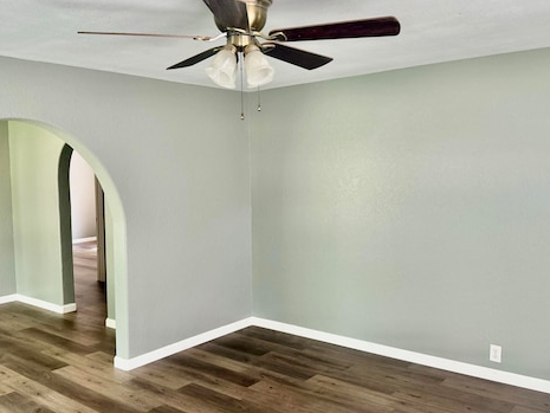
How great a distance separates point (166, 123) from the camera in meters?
4.33

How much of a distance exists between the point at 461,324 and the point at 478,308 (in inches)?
7.6

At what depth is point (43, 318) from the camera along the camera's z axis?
17.9 feet

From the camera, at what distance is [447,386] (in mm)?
3787

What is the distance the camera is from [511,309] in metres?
3.75

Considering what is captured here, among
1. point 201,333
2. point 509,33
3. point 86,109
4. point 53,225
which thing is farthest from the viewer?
point 53,225

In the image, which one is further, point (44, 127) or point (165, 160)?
point (165, 160)

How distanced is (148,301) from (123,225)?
691 mm

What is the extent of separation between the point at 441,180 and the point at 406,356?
1.48m

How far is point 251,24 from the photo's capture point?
227 centimetres

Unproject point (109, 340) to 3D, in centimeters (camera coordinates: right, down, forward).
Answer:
(-156, 126, 481)

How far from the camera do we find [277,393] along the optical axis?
370 centimetres

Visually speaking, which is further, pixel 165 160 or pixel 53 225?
pixel 53 225

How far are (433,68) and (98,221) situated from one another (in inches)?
197

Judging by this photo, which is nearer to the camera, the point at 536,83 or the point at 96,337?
the point at 536,83

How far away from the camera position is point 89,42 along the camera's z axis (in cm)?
300

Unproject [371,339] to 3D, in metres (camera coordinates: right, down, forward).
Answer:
(0.84, 1.14, 4.46)

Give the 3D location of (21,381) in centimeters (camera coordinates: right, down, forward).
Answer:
(-193, 133, 388)

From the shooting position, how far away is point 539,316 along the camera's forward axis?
3643mm

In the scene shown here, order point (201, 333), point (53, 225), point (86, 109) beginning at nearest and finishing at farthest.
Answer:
point (86, 109) → point (201, 333) → point (53, 225)

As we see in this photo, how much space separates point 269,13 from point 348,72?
181 cm

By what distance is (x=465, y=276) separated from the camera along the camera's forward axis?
12.9 ft

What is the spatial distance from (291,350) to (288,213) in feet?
4.12
